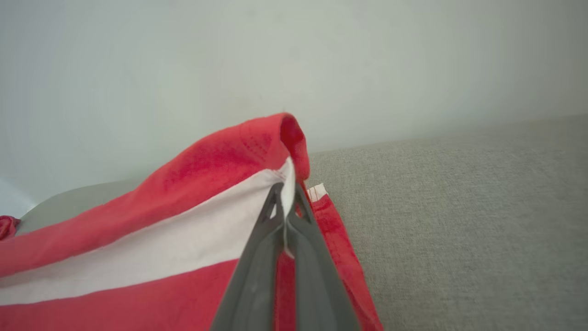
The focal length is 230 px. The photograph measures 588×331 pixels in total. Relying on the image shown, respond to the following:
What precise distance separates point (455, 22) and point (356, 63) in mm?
131

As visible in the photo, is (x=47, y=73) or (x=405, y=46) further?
(x=47, y=73)

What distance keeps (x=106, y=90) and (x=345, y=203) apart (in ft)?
1.723

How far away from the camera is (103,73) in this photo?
415 mm

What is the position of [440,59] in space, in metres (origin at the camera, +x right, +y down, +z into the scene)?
(0.207, -0.176, 0.314)

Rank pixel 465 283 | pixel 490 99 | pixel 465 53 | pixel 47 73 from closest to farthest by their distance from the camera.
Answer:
pixel 465 283 < pixel 465 53 < pixel 490 99 < pixel 47 73

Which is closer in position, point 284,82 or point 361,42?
point 361,42

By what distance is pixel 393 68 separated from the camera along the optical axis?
33.3cm

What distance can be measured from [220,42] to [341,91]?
20.4 cm

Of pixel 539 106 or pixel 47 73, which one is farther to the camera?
pixel 47 73

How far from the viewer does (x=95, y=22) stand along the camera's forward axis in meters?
0.354

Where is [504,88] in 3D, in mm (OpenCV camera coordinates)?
(310, -140, 323)

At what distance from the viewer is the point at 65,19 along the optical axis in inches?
14.06

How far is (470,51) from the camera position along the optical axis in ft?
0.988

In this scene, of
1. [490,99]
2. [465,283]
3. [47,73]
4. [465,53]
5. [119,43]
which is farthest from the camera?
[47,73]

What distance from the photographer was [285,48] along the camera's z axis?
33.9 centimetres

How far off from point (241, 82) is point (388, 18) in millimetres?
238

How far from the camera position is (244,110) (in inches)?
16.47

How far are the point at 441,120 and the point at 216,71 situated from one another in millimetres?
385

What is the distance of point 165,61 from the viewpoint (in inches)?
14.98

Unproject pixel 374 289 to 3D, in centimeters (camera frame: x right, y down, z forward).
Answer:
(5.0, 6.7, 14.0)

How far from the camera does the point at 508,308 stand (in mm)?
113

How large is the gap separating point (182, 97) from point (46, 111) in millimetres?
382
